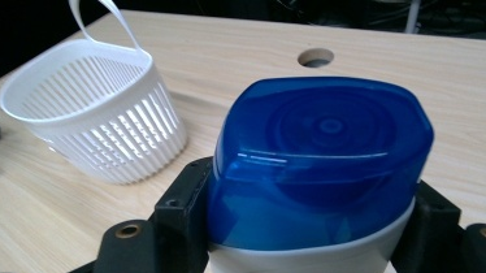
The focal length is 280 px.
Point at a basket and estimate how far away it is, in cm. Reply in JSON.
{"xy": [86, 94], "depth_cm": 34.4}
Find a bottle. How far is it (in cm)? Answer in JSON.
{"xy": [308, 242], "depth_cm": 6.7}
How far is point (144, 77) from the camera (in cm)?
23.9
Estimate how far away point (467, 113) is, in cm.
27.5
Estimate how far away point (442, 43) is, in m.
0.351
